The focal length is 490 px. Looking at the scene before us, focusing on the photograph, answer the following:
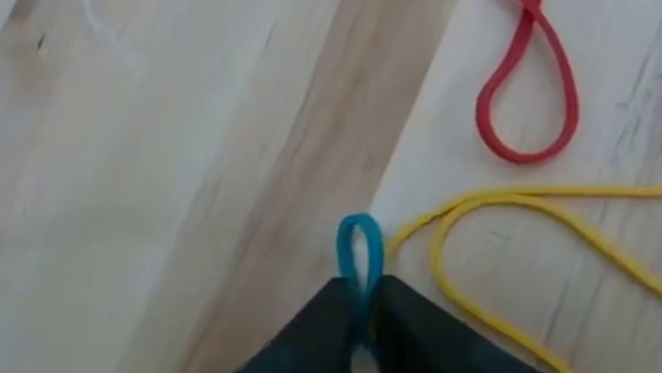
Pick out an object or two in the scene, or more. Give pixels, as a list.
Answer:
- yellow band (611,251)
- blue band (358,257)
- red band (527,74)

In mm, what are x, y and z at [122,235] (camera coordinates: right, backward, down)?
(-55, -127, 13)

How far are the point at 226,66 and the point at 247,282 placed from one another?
57 millimetres

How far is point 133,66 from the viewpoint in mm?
138

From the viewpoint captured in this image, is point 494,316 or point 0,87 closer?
point 494,316

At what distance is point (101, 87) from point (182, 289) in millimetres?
64

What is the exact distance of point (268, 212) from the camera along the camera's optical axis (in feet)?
0.392

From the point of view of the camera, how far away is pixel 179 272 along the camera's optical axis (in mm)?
121

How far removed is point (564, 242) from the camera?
0.340 ft

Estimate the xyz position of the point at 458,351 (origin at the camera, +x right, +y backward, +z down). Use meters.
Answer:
(0.018, -0.070, 0.024)

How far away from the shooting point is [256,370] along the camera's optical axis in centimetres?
6.3

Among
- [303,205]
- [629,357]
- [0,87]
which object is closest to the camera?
[629,357]

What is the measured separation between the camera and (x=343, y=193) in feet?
0.382

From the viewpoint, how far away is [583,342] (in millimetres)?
98

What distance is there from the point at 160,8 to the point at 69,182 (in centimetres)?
5.6

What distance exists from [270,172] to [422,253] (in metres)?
0.042

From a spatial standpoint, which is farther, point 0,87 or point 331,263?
point 0,87

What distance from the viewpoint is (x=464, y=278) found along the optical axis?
10.6 cm
